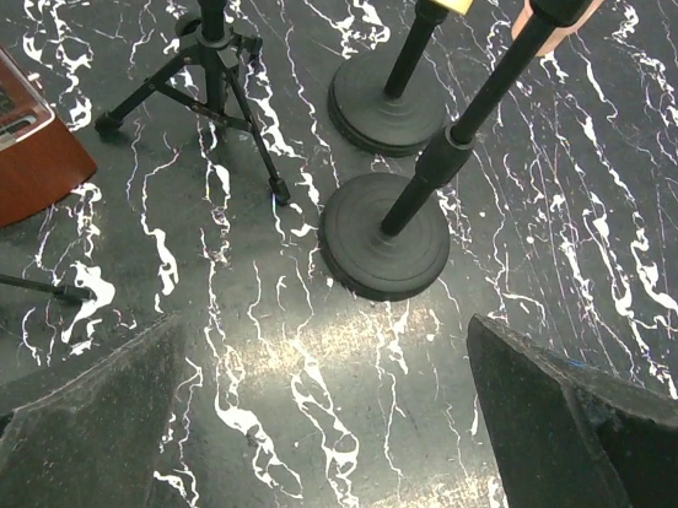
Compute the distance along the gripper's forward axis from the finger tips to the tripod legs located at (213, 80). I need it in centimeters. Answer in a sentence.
To be level with the tripod legs located at (213, 80), the gripper must still advance 24.7cm.
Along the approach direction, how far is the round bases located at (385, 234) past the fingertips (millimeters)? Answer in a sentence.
The forward offset of the round bases located at (385, 234) from the gripper's fingertips along the approach axis is 185mm.
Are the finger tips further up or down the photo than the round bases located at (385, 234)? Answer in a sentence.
In the photo, the finger tips appear further down.
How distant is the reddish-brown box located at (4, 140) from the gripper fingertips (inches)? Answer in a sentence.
The reddish-brown box located at (4, 140) is located 10.7in from the end effector's fingertips.
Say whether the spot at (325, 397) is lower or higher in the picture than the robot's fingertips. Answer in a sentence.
The spot at (325, 397) is lower in the picture.
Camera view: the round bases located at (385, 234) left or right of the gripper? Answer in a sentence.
To line up with the round bases located at (385, 234), the gripper must shift right.
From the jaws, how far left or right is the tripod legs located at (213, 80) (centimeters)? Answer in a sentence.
Centering the tool tip on the tripod legs located at (213, 80) calls for a sideways translation of 8.6cm to the left.
